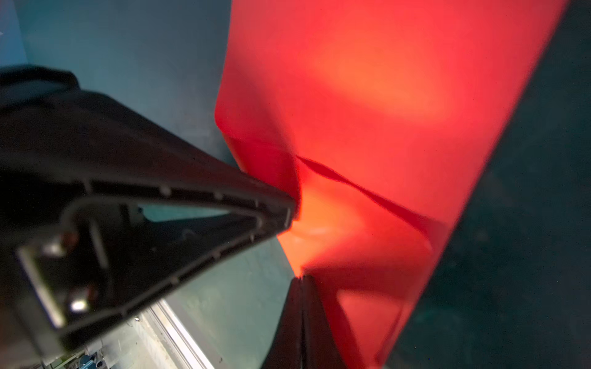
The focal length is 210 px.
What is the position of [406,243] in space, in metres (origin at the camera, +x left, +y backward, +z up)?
(-0.036, -0.069, -0.022)

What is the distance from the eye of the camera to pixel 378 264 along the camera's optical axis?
0.248 ft

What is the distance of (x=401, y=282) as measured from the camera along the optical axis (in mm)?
73

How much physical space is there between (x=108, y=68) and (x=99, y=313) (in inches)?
7.73

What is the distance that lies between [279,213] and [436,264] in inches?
2.22

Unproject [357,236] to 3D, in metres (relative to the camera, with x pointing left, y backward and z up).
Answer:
(-0.023, -0.077, -0.023)

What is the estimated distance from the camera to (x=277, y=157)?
91 mm

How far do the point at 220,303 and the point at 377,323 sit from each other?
0.116 metres

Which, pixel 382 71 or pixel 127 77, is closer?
pixel 382 71

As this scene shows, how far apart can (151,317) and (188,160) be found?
0.278 metres

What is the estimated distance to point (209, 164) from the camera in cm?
7.1

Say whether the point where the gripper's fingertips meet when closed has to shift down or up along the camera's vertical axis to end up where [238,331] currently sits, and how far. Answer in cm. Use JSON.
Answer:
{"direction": "down", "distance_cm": 5.4}

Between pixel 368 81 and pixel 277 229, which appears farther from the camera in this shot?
pixel 277 229

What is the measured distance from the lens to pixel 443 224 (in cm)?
6.2

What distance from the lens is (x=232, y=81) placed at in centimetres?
9.6

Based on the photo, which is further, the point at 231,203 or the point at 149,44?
the point at 149,44

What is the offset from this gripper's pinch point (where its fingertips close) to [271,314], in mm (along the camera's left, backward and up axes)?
(13, -25, -27)

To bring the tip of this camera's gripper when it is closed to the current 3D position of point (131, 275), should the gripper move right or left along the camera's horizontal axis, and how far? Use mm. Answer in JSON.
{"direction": "left", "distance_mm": 56}

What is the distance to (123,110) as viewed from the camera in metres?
0.070

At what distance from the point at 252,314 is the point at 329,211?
0.094m

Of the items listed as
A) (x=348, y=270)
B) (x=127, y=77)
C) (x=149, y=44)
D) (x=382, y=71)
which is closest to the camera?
(x=382, y=71)

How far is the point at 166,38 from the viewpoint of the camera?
12.2 cm

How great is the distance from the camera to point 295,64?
0.076m

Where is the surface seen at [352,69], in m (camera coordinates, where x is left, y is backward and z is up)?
(-0.017, -0.064, 0.029)

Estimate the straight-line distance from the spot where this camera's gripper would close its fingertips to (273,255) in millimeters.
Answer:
20

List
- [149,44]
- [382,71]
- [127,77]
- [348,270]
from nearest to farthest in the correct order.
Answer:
[382,71]
[348,270]
[149,44]
[127,77]

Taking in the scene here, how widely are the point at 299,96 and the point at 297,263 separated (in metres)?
0.069
